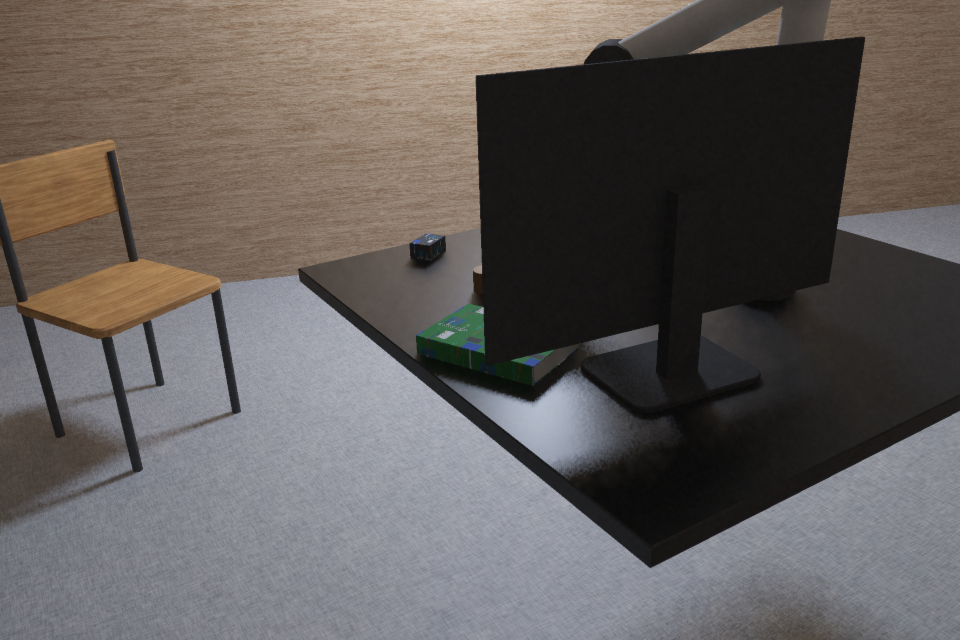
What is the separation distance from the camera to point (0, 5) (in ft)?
10.445

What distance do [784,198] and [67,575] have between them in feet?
6.046

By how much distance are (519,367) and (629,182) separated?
31.0 centimetres

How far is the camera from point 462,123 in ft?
12.305

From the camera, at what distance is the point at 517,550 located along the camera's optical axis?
81.22 inches

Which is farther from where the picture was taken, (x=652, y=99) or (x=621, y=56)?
(x=621, y=56)

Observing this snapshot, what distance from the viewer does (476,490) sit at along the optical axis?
2.295m

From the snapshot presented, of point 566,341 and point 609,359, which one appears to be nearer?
point 566,341

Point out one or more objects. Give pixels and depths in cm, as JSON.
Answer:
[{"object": "monitor", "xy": [659, 204], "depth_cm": 110.3}]

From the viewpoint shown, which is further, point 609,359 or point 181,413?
point 181,413

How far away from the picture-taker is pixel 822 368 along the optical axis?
1224mm

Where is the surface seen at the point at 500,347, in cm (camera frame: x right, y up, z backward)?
(2.6, -3.5, -107.7)

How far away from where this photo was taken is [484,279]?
103.2 cm

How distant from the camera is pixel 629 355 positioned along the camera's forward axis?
1.260 meters

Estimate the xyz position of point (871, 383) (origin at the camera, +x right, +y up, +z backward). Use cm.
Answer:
(55.1, -8.9, -117.8)

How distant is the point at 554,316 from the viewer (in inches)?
43.15

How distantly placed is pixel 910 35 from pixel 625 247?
374.0cm

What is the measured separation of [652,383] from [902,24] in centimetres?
369.0
